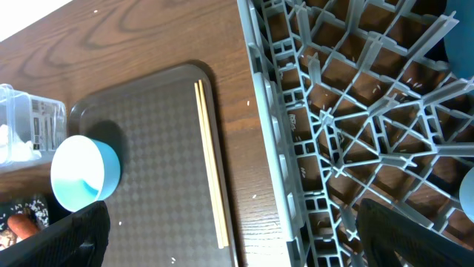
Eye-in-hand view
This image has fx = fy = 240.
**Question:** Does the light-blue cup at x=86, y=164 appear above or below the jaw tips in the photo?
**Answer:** Above

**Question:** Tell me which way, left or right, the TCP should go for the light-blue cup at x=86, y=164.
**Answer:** Left

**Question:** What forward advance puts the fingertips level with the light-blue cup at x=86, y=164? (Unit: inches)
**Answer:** ~11.4 inches

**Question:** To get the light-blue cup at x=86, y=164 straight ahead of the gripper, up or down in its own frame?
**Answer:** Down

